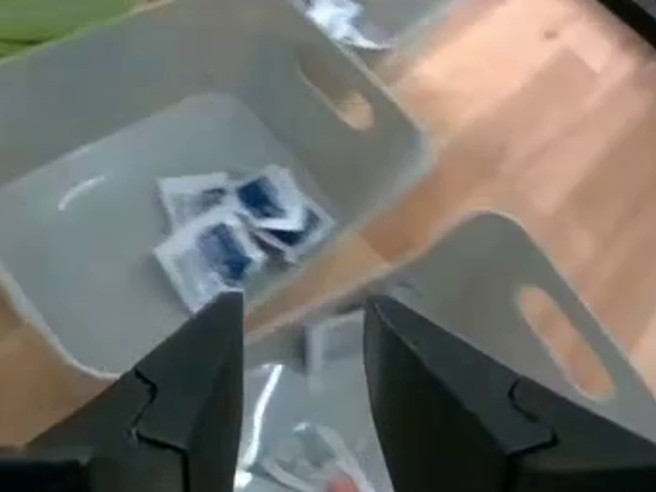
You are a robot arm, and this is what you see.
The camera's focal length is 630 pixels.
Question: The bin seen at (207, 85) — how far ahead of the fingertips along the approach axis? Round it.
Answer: 28 cm

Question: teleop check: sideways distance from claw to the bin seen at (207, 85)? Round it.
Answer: 3 cm left

